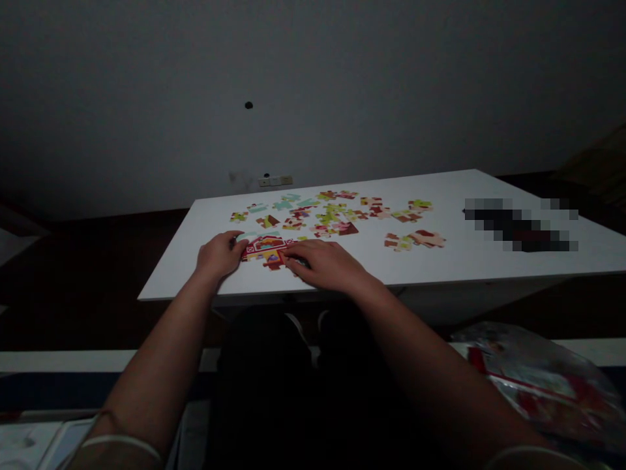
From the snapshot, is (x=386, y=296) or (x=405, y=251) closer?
(x=386, y=296)

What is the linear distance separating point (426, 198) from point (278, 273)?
45.9 centimetres

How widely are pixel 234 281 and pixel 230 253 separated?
71mm

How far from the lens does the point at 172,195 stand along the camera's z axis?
1.380 metres

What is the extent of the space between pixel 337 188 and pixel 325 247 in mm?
339

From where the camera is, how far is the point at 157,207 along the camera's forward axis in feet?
4.751

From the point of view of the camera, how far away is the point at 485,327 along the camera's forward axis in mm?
538

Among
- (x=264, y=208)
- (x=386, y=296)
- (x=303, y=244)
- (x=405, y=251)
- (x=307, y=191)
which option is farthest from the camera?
(x=307, y=191)

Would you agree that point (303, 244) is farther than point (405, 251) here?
No

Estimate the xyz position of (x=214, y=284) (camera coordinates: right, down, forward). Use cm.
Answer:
(-17.5, 11.8, 33.4)

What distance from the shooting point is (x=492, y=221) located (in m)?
0.519

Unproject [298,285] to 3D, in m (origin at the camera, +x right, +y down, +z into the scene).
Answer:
(-0.028, 0.121, 0.370)

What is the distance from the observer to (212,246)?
37.0 centimetres

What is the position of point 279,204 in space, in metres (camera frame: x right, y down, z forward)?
(-0.101, -0.119, 0.583)

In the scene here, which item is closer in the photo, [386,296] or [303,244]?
[386,296]

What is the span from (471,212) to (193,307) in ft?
2.046

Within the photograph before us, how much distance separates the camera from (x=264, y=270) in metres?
0.394

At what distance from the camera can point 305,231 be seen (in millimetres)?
485

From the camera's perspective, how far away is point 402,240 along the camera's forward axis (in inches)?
18.10

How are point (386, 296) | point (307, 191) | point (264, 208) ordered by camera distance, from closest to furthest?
point (386, 296)
point (264, 208)
point (307, 191)

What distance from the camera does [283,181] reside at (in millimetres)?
1473

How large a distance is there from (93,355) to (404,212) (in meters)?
0.983

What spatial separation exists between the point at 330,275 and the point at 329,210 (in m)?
0.275
